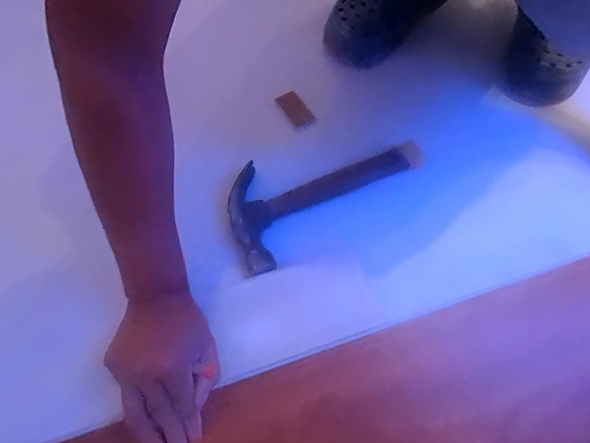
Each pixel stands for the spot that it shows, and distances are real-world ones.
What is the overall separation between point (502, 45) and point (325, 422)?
66.1cm

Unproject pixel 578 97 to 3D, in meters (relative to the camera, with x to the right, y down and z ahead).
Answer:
(0.518, -0.226, 0.602)

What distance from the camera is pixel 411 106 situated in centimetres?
57.1

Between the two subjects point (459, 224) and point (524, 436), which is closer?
point (524, 436)

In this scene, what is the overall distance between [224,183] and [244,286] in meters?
0.161

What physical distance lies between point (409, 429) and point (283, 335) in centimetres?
17.0

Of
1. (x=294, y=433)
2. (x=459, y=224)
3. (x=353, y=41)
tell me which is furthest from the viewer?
(x=353, y=41)

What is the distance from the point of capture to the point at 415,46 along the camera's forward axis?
2.069 feet

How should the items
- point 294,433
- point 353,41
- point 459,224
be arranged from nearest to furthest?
point 294,433 → point 459,224 → point 353,41

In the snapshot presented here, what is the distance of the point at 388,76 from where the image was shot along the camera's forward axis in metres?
0.610

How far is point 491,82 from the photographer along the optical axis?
57.1 cm

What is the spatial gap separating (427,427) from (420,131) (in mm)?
404

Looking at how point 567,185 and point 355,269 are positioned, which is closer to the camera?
point 355,269

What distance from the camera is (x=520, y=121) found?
0.524 m

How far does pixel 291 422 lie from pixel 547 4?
1.476 feet

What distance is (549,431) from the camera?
0.362 meters

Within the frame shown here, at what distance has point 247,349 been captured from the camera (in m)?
0.393

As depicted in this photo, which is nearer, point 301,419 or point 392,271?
point 301,419

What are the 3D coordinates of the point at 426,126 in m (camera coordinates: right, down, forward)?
(0.211, -0.151, 0.542)

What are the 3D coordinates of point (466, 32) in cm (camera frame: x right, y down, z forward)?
(31.7, -34.9, 62.2)

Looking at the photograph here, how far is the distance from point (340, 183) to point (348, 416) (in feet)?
0.943

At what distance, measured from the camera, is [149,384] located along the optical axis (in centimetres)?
33.9

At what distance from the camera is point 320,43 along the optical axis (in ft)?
1.959
